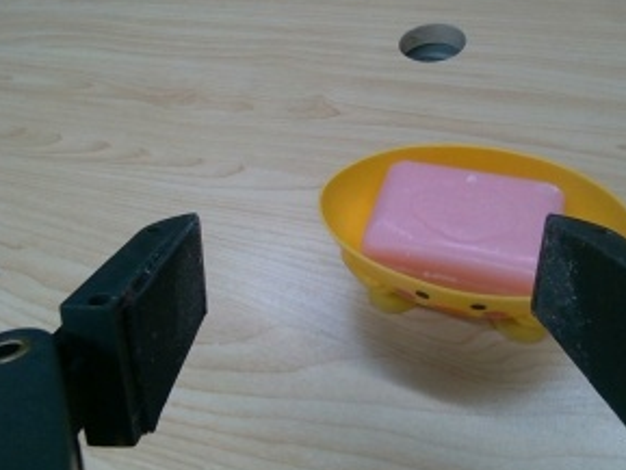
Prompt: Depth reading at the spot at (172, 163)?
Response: 12.9in

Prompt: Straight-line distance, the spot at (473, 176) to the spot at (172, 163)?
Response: 8.3in

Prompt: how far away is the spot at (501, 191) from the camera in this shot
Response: 7.6in

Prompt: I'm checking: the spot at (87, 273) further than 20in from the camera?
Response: Nope

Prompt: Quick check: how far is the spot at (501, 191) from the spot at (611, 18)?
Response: 9.4in

